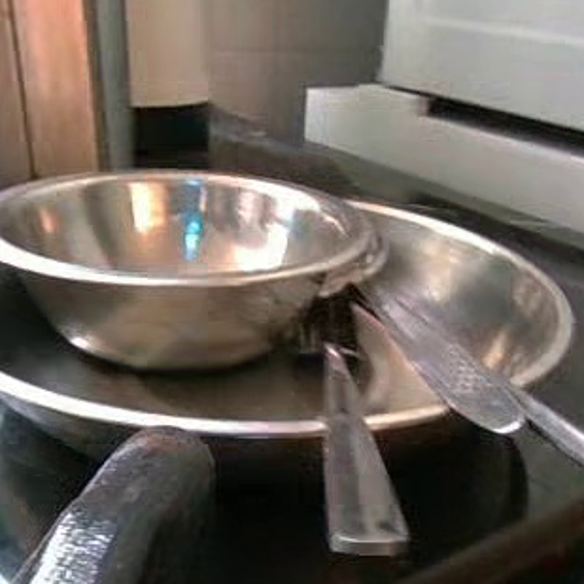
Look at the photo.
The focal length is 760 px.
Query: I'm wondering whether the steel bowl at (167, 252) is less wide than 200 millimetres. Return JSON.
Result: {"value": true}
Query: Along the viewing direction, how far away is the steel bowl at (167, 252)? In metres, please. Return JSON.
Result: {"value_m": 0.256}
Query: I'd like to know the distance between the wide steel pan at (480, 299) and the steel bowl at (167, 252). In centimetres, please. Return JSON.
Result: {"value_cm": 10.6}
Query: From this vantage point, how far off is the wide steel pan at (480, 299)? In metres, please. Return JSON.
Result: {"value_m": 0.245}
